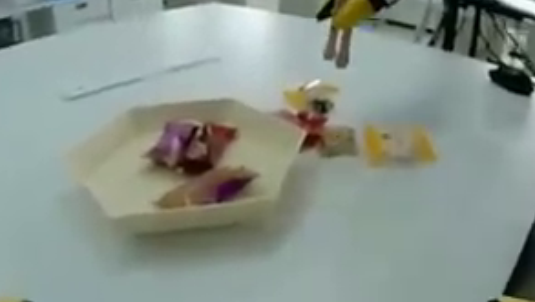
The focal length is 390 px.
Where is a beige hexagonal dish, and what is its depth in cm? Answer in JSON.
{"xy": [110, 167], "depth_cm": 35.9}
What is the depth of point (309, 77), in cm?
61.9
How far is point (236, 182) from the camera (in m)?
0.33
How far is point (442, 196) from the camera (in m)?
0.33
